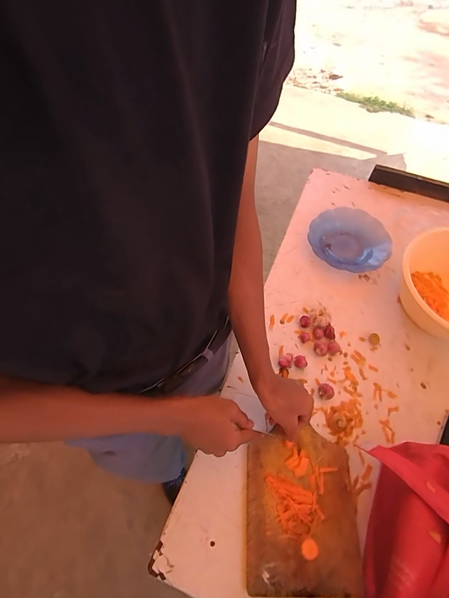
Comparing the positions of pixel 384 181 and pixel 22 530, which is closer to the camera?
pixel 384 181

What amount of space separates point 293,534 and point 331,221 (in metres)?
0.624

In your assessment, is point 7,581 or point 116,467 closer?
point 116,467

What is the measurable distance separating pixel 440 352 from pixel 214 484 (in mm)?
494

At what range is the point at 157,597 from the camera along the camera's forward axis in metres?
0.927

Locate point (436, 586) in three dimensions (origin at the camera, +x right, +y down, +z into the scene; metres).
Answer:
(0.234, 0.318, 0.332)

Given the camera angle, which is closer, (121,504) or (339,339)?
(339,339)

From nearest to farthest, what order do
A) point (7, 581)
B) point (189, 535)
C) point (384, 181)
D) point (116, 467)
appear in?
point (189, 535)
point (116, 467)
point (384, 181)
point (7, 581)

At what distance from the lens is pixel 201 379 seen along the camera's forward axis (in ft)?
1.588

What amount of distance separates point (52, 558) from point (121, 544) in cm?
24.3

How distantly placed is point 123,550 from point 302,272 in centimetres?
109.2

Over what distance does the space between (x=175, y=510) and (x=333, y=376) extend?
352mm

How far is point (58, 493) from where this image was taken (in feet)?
3.699

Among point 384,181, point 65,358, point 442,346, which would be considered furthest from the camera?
point 384,181

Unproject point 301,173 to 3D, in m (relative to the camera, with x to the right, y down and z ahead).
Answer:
(0.521, -0.846, 2.024)

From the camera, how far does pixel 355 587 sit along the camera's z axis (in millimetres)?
420

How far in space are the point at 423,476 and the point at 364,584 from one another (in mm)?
179

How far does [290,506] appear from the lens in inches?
17.96

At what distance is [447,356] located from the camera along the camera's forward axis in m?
0.588

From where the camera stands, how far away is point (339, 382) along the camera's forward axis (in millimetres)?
568

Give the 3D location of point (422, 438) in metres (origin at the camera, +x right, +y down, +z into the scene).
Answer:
(0.344, 0.243, 0.520)

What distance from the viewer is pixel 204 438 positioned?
40.2 cm

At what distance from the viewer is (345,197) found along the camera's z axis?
0.806 meters
